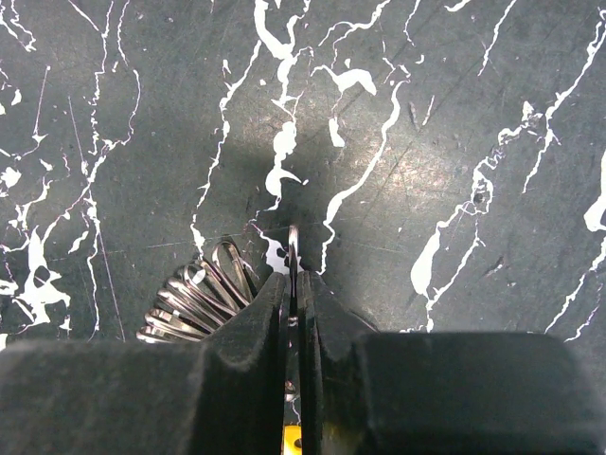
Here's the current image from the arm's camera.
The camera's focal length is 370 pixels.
Question: What's the depth of the surface at <472, 434> in this frame?
Options: 5.9 centimeters | 11.9 centimeters | 1.4 centimeters | 2.9 centimeters
Answer: 2.9 centimeters

Question: What's the depth of the surface at <44, 191> in this frame?
Options: 14.7 centimeters | 9.5 centimeters
Answer: 14.7 centimeters

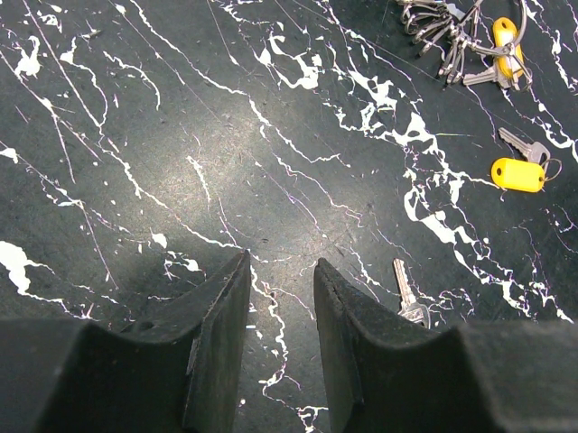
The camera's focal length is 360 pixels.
Question: What's the depth of the surface at <332, 290> in this frame?
Options: 10.2 centimeters | 7.2 centimeters
Answer: 10.2 centimeters

Question: What's the depth of the surface at <72, 292> in this frame?
Options: 8.9 centimeters | 17.6 centimeters | 34.8 centimeters | 68.9 centimeters
Answer: 17.6 centimeters

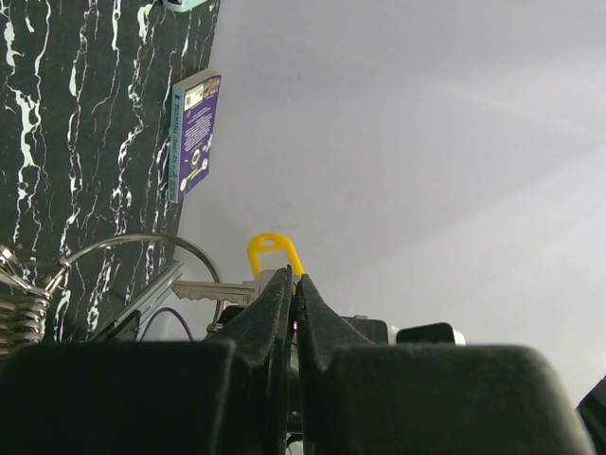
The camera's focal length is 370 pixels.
Question: What's the depth of the surface at <401, 38> in this frame?
Options: 38.0 centimeters | 64.1 centimeters | 108.3 centimeters | 22.5 centimeters
Answer: 64.1 centimeters

Question: What's the depth of the surface at <503, 95> in this frame?
Options: 64.8 centimeters | 38.1 centimeters
Answer: 64.8 centimeters

